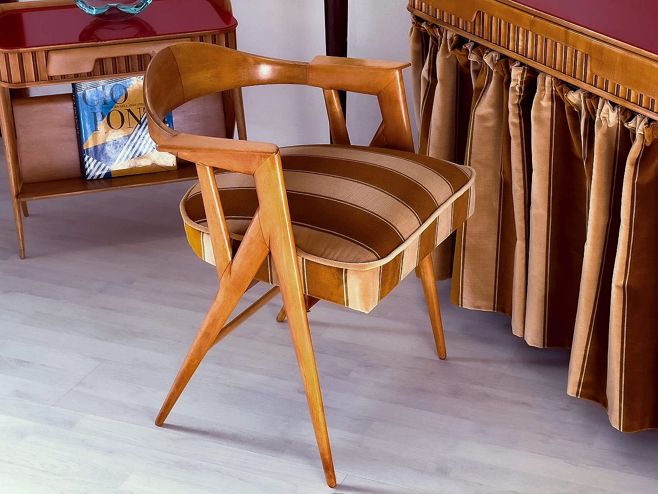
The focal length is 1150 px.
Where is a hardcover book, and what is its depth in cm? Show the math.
Location: (116, 129)
Edge pixels: (91, 81), (136, 173)
Span in the image = √((136 − 91)² + (173 − 81)²) = 102 px
Actual span ≈ 27.2 cm
Depth = focal length × actual span / span in the image = 1150 × 27.2 / 102 = 306.7 cm
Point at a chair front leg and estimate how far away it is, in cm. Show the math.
Location: (293, 297)
Edge pixels: (264, 162), (333, 487)
Span in the image = √((333 − 264)² + (487 − 162)²) = 332 px
Actual span ≈ 59.7 cm
Depth = focal length × actual span / span in the image = 1150 × 59.7 / 332 = 206.8 cm
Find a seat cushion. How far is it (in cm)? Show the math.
Location: (349, 216)
Edge pixels: (185, 224), (471, 210)
Span in the image = √((471 − 185)² + (224 − 210)²) = 286 px
Actual span ≈ 53.7 cm
Depth = focal length × actual span / span in the image = 1150 × 53.7 / 286 = 215.9 cm
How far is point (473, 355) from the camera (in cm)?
262.8
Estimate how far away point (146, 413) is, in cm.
244.6
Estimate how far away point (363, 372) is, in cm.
257.8
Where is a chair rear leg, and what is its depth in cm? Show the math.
Location: (220, 307)
Edge pixels: (159, 424), (258, 214)
Span in the image = √((258 − 159)² + (424 − 214)²) = 232 px
Actual span ≈ 44.1 cm
Depth = focal length × actual span / span in the image = 1150 × 44.1 / 232 = 218.6 cm
